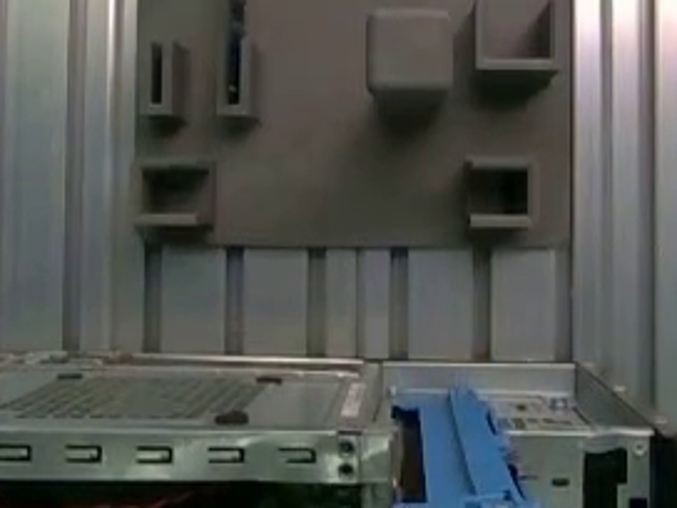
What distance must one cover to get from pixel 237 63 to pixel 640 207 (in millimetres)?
202

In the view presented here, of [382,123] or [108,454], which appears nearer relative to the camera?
[108,454]

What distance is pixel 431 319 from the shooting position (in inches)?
18.52

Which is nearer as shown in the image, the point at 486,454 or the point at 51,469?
the point at 486,454

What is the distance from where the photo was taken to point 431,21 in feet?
1.07

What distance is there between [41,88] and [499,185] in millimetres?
226

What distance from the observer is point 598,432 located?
0.30m

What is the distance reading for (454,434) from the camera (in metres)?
0.21

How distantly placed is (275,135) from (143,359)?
12.0 cm

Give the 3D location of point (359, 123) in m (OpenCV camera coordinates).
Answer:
(0.010, -0.062, 0.466)

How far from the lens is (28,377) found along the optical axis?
41.0cm

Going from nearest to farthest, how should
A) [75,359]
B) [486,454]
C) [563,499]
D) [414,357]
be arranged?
[486,454] → [563,499] → [75,359] → [414,357]

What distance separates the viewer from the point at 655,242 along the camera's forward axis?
0.46 m

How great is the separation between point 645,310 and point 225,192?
0.21 meters

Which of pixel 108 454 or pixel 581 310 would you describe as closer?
pixel 108 454

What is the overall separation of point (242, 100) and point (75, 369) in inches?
5.38

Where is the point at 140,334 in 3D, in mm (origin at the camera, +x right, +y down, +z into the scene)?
(-94, 38, 482)

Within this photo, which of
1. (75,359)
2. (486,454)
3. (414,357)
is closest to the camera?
(486,454)

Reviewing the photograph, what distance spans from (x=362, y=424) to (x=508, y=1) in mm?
235

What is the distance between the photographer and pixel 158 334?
1.581 ft

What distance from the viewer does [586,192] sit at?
46.4 centimetres

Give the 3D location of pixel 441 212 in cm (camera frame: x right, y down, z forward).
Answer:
(4.9, -2.0, 46.5)

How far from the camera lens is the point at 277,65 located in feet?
1.53
